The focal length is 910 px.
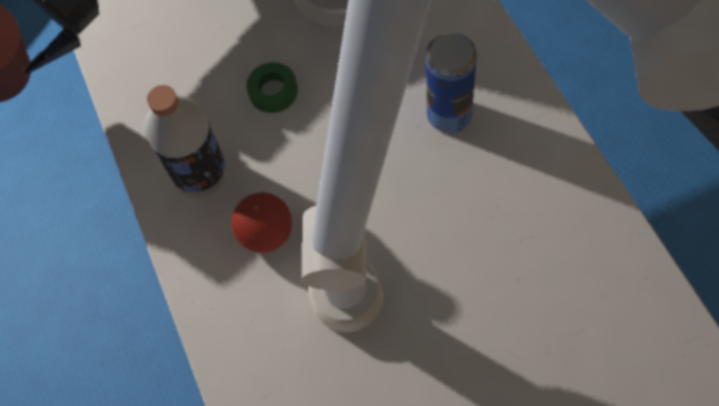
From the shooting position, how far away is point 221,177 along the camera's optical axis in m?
1.045

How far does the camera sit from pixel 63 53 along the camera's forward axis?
101.7 centimetres

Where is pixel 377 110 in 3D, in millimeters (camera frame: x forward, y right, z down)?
(579, 11, -59)

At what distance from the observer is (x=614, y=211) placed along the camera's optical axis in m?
1.008

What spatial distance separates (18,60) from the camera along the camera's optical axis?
3.181ft

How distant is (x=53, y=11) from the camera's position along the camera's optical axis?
1009mm

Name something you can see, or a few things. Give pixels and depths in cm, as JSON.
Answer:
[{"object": "can", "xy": [450, 81], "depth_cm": 95.6}, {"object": "bottle", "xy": [184, 143], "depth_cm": 94.1}]

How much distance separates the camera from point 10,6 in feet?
7.311

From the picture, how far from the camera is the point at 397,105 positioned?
0.587 m

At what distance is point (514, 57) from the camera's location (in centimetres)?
109.9
